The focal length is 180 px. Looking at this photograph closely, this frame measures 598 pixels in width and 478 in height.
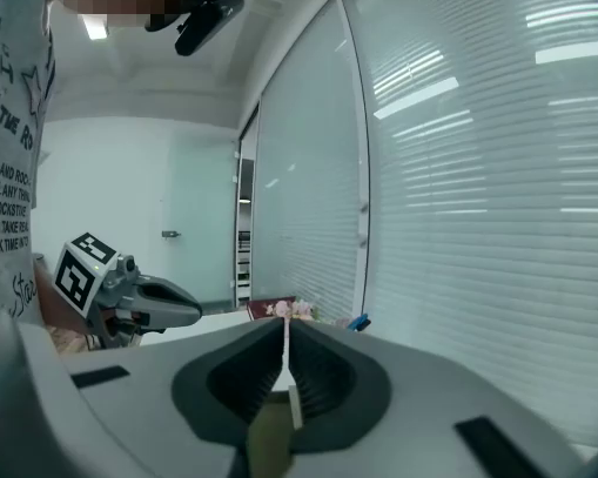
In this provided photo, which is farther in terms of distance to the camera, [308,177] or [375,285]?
[308,177]

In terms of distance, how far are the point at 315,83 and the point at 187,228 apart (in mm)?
1997

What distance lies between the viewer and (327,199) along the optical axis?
0.65 metres

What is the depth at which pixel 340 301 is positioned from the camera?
59.0cm

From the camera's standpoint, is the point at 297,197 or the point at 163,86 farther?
the point at 163,86

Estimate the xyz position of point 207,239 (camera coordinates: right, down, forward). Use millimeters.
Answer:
(-1135, 10, 2033)

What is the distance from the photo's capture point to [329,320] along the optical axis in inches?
24.88

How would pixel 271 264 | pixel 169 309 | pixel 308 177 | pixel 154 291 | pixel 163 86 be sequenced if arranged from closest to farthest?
pixel 169 309 → pixel 154 291 → pixel 308 177 → pixel 271 264 → pixel 163 86

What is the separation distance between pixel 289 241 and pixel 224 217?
1569mm

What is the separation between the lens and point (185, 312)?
18.7 centimetres

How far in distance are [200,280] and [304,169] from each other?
194.0cm

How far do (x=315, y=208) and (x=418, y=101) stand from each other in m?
0.50

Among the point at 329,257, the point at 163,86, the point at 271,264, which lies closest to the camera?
the point at 329,257

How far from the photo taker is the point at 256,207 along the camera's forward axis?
135.0 centimetres

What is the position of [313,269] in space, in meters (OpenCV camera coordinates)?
(0.058, 0.126, 0.725)

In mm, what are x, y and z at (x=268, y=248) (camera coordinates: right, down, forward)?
(-197, 62, 1134)

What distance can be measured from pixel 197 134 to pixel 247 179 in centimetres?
92.0

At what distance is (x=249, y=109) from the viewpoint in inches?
65.37

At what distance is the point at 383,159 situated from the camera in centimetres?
43.8

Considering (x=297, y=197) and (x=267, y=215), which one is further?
(x=267, y=215)

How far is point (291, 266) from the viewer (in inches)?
34.53

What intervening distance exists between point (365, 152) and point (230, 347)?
554mm

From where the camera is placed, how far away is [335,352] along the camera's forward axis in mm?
72
